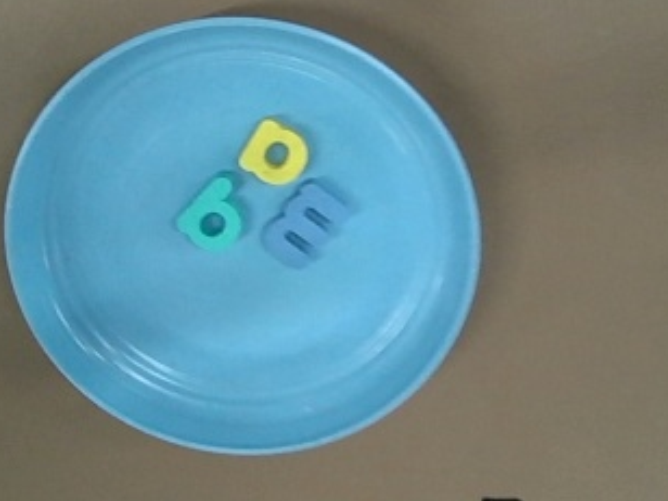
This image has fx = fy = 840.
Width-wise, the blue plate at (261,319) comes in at 7.7 in.
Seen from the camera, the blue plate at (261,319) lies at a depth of 15.2 in.
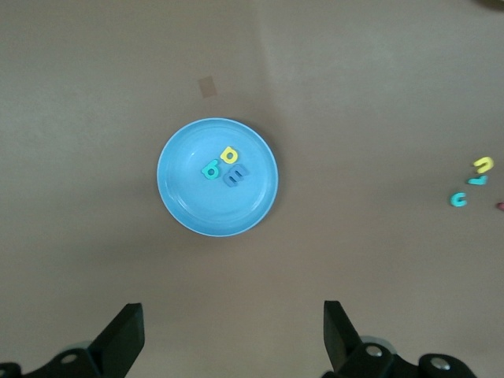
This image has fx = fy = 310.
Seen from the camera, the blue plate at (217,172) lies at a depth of 20.1 in.
